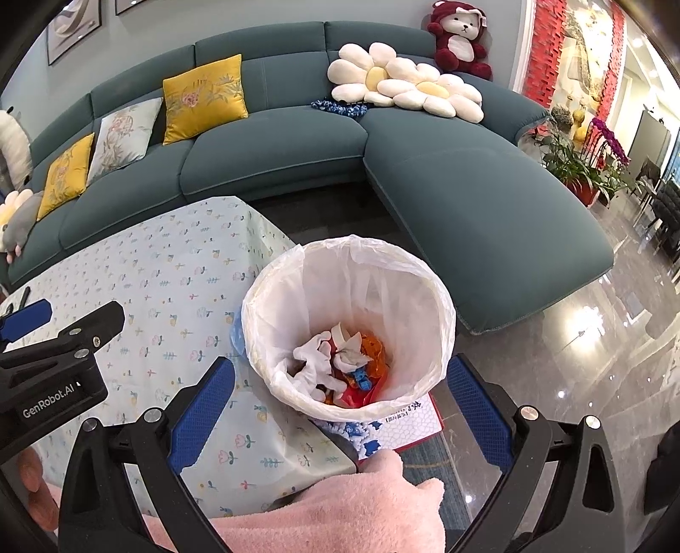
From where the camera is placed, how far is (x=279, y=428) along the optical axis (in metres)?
0.261

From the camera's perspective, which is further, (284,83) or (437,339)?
(284,83)

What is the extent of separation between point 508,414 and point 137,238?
0.648 m

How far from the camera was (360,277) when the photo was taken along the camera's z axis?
1.362 ft

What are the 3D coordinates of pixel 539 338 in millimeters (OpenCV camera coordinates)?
(755, 200, 786)

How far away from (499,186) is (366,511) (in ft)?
2.455

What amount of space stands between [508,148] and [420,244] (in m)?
0.675

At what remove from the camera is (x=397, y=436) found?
448mm

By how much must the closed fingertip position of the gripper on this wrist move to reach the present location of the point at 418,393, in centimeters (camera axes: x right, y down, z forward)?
(7.9, 7.5, 12.1)

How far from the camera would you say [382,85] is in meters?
1.012

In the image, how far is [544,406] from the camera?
24.88 inches

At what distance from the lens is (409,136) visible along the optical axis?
0.772m

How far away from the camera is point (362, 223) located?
110.1 cm

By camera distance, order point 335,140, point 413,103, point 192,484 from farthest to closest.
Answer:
point 413,103 > point 335,140 > point 192,484

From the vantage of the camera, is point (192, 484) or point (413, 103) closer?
point (192, 484)

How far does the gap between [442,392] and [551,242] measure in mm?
513

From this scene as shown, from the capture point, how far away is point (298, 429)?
0.314 metres

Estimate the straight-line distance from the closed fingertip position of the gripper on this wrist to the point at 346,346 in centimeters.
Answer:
33.4

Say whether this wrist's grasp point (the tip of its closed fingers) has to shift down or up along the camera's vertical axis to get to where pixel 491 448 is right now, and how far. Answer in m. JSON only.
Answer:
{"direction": "down", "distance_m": 0.020}

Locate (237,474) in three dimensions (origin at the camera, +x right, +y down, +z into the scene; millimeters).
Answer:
(-112, 202, 216)

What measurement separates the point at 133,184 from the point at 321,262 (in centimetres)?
89.8

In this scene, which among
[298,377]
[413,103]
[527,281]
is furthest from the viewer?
[413,103]

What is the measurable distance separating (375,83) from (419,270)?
1229 millimetres

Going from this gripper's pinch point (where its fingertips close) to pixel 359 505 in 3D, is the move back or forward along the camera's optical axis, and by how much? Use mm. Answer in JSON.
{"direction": "forward", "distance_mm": 34}

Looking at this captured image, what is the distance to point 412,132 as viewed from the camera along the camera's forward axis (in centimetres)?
79.2

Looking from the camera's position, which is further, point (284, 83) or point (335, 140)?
point (284, 83)

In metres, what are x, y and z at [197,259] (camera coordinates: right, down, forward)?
(-0.244, -0.045, 0.398)
